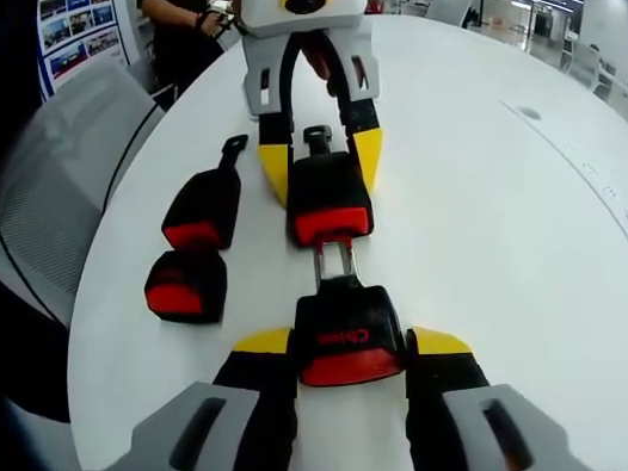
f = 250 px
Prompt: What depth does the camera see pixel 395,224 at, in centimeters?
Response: 16.9 cm

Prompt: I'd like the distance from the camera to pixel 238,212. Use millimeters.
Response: 200 mm

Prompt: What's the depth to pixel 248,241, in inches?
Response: 7.1 in

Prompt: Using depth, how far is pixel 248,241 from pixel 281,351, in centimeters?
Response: 10.5 cm

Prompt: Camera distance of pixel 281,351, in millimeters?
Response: 90 mm

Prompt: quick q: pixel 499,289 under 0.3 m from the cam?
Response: yes

